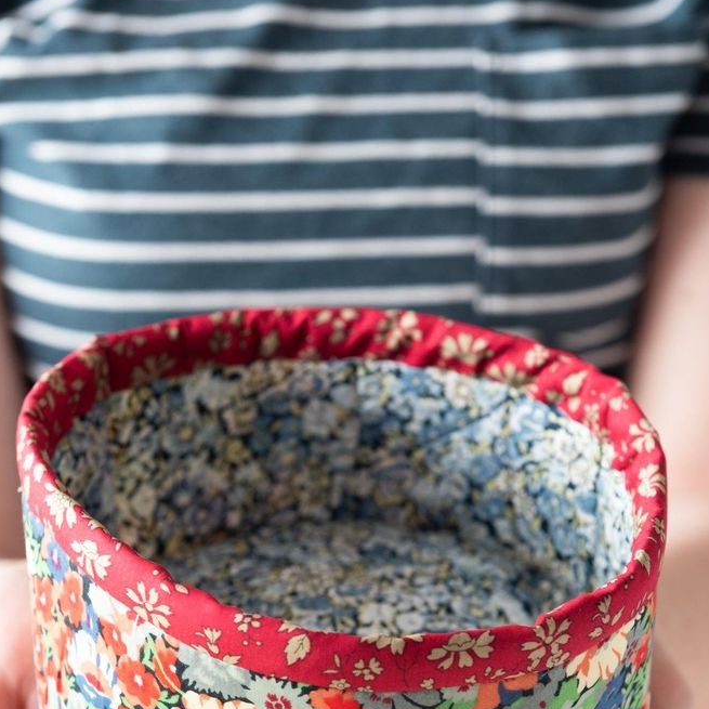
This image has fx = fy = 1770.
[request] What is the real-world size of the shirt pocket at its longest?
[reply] Best guess, 12.6 cm.
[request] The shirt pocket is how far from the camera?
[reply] The camera is 70.4 cm from the shirt pocket.
